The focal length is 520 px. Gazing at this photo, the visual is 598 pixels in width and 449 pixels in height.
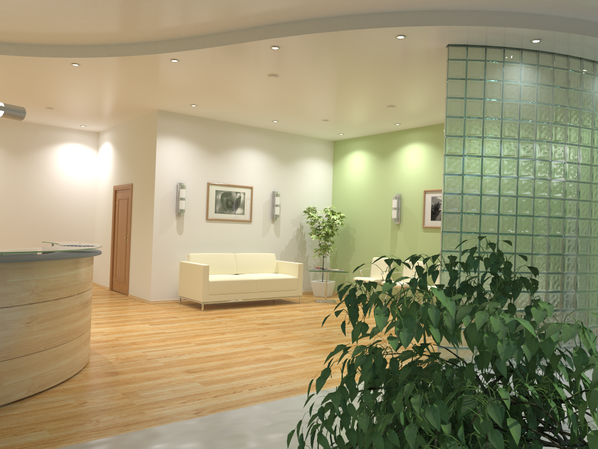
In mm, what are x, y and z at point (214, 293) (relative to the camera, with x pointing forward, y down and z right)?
(8486, 1134, -1383)

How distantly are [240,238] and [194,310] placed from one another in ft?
6.69

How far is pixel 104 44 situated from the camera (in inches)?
245

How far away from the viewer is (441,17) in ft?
16.1

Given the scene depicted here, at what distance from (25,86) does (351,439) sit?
853cm

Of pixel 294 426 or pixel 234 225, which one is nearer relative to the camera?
pixel 294 426

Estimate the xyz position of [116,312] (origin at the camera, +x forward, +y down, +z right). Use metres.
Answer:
(7.94, 1.35, -2.80)

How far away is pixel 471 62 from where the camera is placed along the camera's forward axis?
5.39 meters

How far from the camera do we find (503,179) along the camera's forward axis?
17.7 feet

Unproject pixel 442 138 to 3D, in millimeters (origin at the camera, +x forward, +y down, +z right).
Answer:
(9210, -1522, 2560)

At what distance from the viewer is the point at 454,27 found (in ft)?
16.2

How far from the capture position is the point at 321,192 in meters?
11.3

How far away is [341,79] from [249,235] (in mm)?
4262

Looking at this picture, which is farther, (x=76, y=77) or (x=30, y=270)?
(x=76, y=77)

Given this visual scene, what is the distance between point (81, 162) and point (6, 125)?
5.15 feet

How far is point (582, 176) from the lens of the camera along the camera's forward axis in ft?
18.7

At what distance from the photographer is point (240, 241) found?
1002cm

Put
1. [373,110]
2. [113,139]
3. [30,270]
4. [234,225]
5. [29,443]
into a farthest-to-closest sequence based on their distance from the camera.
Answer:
[113,139] → [234,225] → [373,110] → [30,270] → [29,443]

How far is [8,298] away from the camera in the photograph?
379 cm

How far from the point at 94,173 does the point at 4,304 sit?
8175mm

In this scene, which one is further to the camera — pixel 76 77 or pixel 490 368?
pixel 76 77

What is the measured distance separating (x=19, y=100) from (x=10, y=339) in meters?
6.16

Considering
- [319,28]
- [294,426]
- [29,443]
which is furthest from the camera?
[319,28]
